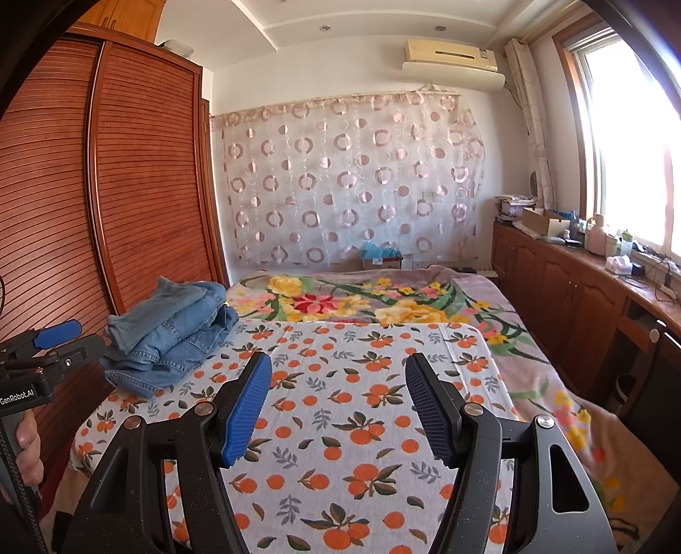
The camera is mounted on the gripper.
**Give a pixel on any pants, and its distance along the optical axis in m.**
(170,332), 0.400 m

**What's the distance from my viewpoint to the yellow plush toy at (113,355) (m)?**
I don't see the yellow plush toy anywhere in the frame.

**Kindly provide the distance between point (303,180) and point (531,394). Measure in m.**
They're about 2.097 m apart.

